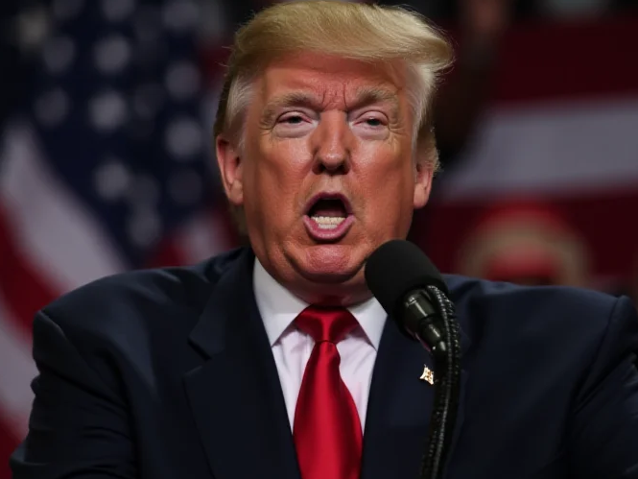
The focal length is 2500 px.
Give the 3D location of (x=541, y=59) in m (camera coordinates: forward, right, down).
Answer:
(7.99, 0.71, -0.57)

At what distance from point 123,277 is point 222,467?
51 cm

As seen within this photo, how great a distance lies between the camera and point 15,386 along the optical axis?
7.01 metres

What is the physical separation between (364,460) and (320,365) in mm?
179

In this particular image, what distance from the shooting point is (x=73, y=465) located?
316cm

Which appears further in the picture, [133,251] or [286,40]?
[133,251]

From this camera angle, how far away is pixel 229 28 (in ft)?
26.2

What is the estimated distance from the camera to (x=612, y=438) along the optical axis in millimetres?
3278

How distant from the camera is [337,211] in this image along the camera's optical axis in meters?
3.46

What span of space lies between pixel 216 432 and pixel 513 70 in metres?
4.82

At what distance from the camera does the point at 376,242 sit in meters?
3.41

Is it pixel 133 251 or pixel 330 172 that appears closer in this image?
pixel 330 172

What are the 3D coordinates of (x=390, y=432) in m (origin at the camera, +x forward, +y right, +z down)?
(3.35, 0.10, 0.26)

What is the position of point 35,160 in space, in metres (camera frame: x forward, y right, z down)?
(7.31, -0.83, -0.23)

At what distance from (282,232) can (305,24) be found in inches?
11.7

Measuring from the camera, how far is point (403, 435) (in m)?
3.35

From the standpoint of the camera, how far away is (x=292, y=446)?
3302mm

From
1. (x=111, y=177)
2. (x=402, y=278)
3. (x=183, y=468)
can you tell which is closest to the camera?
(x=402, y=278)

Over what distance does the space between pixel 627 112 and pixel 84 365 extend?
4.84 metres

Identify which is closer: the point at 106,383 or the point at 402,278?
the point at 402,278

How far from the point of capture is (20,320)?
7.04 m

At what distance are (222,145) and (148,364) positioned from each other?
0.50 metres

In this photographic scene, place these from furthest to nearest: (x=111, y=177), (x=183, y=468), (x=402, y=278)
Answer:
(x=111, y=177)
(x=183, y=468)
(x=402, y=278)
